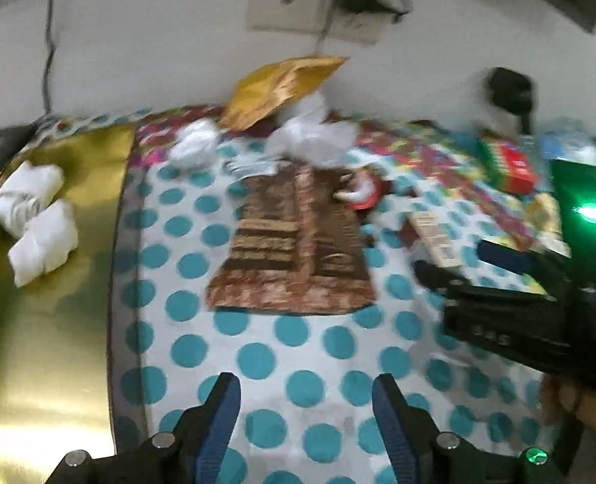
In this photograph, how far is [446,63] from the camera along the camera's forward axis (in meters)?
0.39

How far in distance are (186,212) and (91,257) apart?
0.297 ft

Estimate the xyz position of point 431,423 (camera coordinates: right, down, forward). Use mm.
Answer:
(40, 52, 75)

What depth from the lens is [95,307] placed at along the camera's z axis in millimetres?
185

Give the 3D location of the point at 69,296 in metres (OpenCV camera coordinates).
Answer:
(-0.172, 0.032, 0.187)

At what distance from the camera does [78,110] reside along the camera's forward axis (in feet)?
1.18

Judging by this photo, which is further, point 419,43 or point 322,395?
point 419,43

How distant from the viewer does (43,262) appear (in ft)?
0.58

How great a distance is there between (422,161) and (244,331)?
31.9 centimetres

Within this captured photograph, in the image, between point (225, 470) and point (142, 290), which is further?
point (142, 290)

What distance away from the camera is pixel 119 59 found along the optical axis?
326 millimetres

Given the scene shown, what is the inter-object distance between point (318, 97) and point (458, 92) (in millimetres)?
262

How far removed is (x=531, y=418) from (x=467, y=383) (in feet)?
0.25

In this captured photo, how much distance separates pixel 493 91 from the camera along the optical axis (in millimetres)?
382

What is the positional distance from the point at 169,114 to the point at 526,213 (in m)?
0.51

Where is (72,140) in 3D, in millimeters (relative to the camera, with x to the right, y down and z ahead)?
(-223, -113, 243)

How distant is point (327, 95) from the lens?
0.43 metres

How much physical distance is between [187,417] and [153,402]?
0.10 meters

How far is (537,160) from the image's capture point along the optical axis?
0.40 m

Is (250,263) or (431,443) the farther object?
(250,263)

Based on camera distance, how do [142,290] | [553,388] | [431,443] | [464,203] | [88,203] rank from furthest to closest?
1. [464,203]
2. [88,203]
3. [142,290]
4. [553,388]
5. [431,443]

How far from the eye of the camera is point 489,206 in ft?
1.14

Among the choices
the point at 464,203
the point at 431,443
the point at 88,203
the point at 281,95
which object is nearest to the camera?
the point at 431,443
